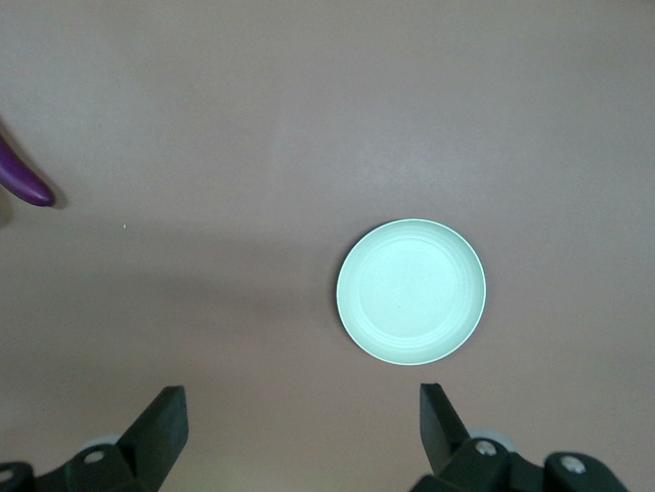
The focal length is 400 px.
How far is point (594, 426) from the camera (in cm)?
63.7
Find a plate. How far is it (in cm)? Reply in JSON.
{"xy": [410, 284], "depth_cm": 60.8}
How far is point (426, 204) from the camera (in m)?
0.595
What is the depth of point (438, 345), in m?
0.611
